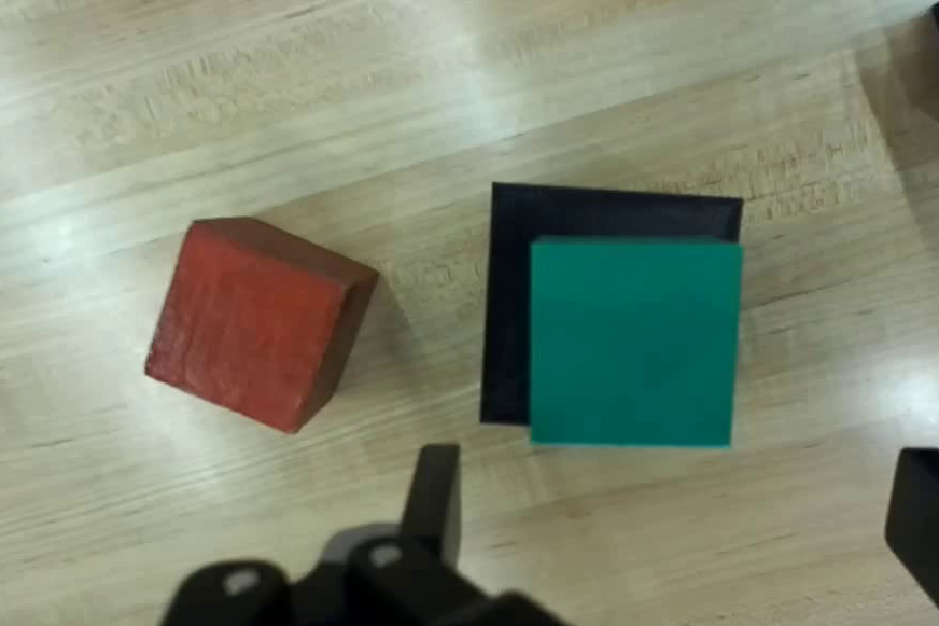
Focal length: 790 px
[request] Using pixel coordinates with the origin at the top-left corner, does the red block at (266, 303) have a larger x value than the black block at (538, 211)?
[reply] no
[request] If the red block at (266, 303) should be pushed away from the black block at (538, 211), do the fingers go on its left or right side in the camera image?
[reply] right
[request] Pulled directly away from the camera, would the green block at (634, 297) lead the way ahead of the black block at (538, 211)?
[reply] no
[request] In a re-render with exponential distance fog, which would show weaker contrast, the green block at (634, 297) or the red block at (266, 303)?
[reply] the red block
